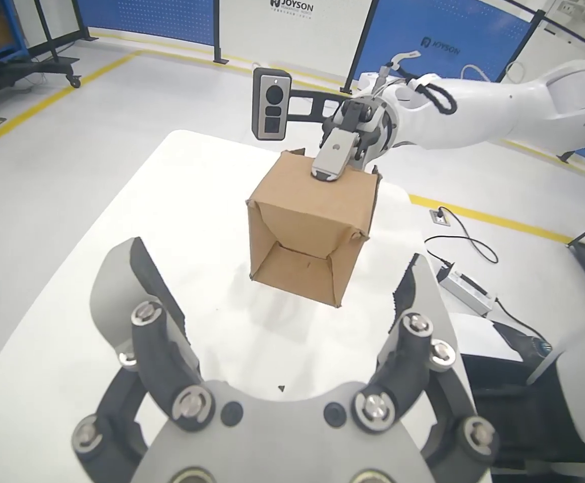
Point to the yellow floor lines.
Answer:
[43,105]

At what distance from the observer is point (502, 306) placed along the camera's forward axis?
1228 mm

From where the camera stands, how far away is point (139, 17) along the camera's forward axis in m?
2.28

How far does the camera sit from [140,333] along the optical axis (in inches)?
2.73

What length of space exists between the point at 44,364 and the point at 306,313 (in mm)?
314

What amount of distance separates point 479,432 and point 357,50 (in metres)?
3.14

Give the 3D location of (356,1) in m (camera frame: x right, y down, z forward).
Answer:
(0.584, -2.181, 2.094)

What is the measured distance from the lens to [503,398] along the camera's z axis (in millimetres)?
596

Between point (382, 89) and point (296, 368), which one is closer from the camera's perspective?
point (382, 89)

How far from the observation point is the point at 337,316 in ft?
1.17

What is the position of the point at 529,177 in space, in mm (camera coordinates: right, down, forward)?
(2329, -625, 2278)

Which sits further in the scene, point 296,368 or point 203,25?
point 203,25

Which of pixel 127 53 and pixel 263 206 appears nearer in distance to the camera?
pixel 263 206

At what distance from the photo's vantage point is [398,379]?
66 millimetres

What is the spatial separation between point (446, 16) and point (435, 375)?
3.24 m

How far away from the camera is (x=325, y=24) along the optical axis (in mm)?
2263

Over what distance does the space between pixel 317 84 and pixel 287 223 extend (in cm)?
300.0

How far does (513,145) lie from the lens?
2.72m

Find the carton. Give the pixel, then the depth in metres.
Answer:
(309, 211), 0.147 metres
